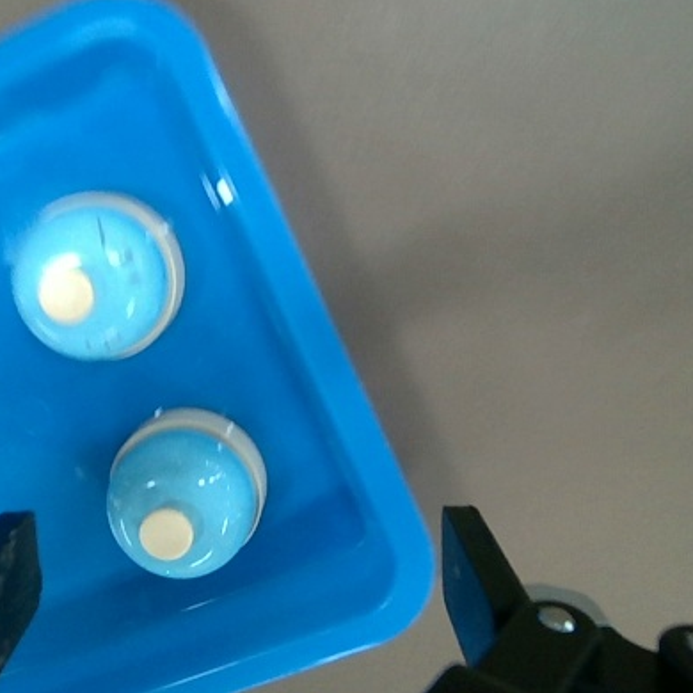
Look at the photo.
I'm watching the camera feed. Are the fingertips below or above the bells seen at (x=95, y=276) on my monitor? below
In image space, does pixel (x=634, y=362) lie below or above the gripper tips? above
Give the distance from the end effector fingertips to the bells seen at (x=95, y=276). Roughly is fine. 11 centimeters
